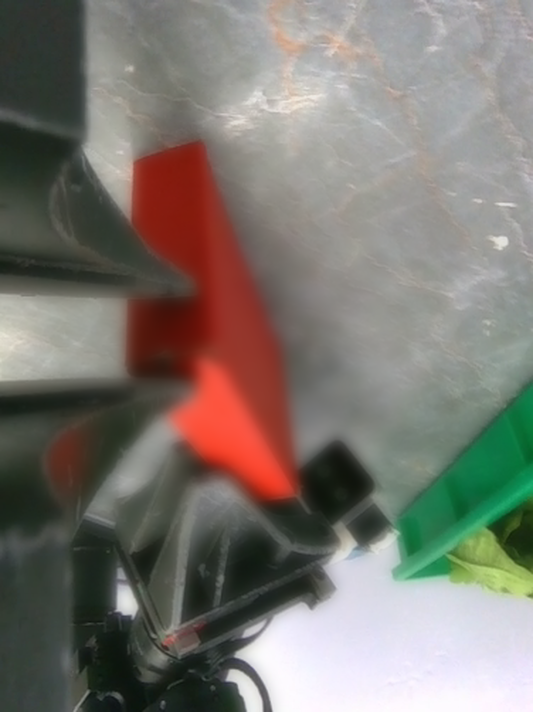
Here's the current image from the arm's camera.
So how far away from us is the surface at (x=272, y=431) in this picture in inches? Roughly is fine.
about 8 in
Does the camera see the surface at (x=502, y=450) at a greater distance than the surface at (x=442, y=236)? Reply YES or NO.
YES
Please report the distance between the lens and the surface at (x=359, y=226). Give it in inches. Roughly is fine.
about 9 in
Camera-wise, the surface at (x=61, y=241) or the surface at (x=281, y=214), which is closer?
the surface at (x=61, y=241)
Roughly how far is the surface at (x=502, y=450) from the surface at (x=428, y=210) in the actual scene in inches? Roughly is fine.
about 9 in
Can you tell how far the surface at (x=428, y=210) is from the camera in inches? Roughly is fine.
about 9 in
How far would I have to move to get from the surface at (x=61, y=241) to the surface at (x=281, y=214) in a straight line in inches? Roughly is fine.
about 6 in
